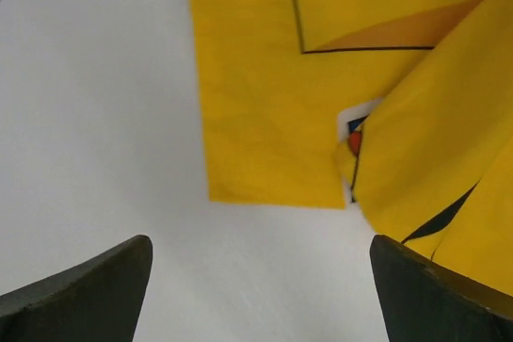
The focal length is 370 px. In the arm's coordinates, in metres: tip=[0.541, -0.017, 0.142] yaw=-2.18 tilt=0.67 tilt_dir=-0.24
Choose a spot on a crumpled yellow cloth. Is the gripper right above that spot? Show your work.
Crumpled yellow cloth: pixel (269, 102)
Going straight down, the gripper lands at: (306, 180)
Error right in the image ≈ -0.026 m
Error up in the image ≈ 0.051 m
Image right, in the arm's axes = (cos(yaw), sin(yaw)) = (cos(-2.18), sin(-2.18)) = (-0.572, -0.820)
Image up, in the arm's axes = (-sin(yaw), cos(yaw)) = (0.820, -0.572)
Move = error right · image right + error up · image up = -0.026 · (-0.572, -0.820) + 0.051 · (0.820, -0.572) = (0.057, -0.008) m
New position = tip + move = (0.541, -0.017) + (0.057, -0.008) = (0.598, -0.025) m
Distance to move = √(0.057² + (-0.008)²) = 0.058 m
Lined up (within 0.02 m)? 0.058 ≥ 0.02, so no
